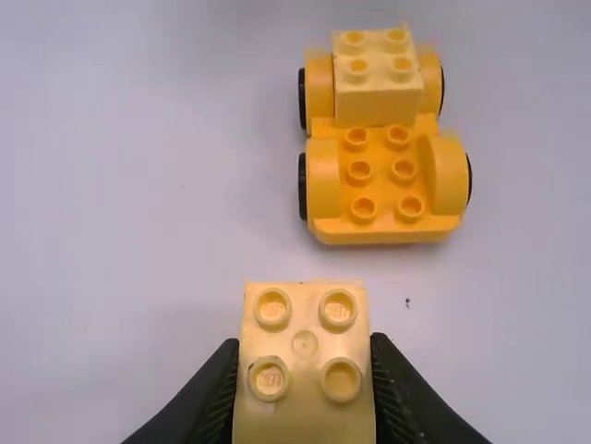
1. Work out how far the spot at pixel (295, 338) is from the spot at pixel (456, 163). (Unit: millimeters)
Close to 80 millimeters.
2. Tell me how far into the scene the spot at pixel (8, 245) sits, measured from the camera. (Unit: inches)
6 inches from the camera.
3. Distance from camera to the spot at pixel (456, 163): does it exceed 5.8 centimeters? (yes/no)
yes
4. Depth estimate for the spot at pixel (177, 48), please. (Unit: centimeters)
Around 21 centimeters.
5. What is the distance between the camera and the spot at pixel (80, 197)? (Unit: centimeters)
It's 16 centimeters away.
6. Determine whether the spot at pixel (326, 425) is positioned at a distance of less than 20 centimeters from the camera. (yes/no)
yes
